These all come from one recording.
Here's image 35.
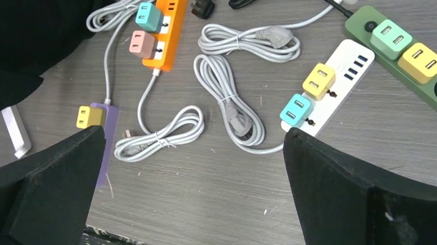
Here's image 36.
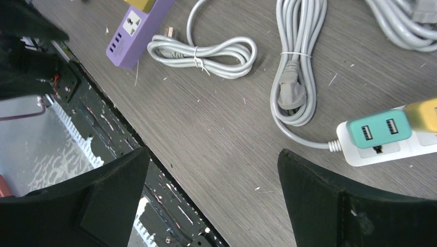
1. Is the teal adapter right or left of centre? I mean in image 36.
right
